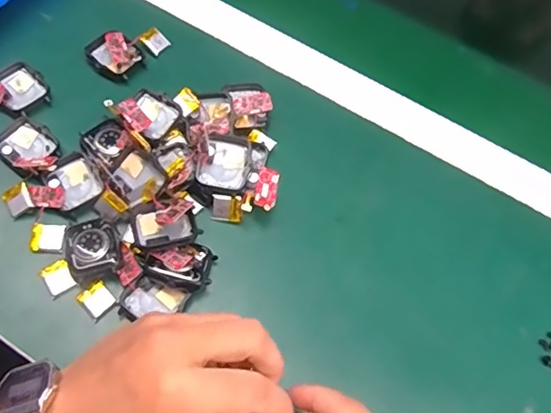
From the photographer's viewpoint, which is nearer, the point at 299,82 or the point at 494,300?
the point at 494,300

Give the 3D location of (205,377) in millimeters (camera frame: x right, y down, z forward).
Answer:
(-34, 81, 256)

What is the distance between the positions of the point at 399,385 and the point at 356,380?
0.028 m

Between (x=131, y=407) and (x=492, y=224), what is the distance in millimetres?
301

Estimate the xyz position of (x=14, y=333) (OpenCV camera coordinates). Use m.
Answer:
(-0.167, 0.081, 0.330)

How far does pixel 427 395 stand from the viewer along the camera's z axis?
1.217ft

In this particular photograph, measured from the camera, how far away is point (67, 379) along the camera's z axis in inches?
11.10

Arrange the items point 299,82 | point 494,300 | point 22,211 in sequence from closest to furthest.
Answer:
1. point 22,211
2. point 494,300
3. point 299,82

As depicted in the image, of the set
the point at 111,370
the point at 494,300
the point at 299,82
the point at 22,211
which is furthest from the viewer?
the point at 299,82

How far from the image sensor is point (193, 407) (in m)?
0.251

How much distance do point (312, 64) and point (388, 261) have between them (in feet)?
0.608

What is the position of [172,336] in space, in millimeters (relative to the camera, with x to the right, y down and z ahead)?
(-52, 65, 266)

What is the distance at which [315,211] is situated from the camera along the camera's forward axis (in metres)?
0.411

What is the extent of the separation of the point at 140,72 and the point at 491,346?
13.08 inches

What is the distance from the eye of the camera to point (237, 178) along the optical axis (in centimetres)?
38.8

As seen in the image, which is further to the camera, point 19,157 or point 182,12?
point 182,12

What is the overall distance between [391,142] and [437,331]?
151 millimetres

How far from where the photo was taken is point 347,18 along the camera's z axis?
1279mm

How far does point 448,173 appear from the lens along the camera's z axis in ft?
1.442

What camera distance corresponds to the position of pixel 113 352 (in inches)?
10.80

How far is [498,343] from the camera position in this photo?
0.388 meters

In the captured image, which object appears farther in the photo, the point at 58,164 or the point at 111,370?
the point at 58,164

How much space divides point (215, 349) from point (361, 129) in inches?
9.77
